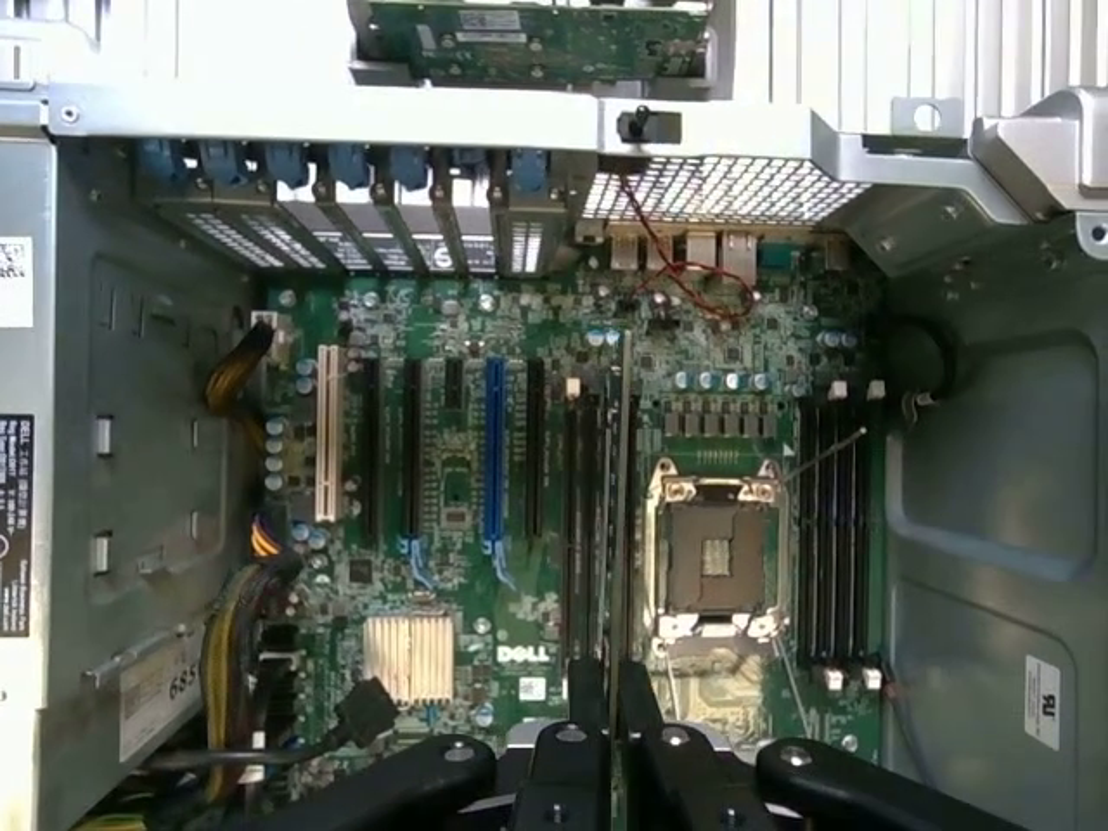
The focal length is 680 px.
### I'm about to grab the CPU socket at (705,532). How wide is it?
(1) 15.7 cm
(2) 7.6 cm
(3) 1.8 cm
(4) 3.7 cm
2

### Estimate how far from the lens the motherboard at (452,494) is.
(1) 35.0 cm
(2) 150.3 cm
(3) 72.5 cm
1

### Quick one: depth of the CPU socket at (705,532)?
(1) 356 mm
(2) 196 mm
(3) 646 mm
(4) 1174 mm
1

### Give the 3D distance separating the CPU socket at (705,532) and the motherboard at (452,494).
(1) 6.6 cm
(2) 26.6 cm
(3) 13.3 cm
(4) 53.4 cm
3

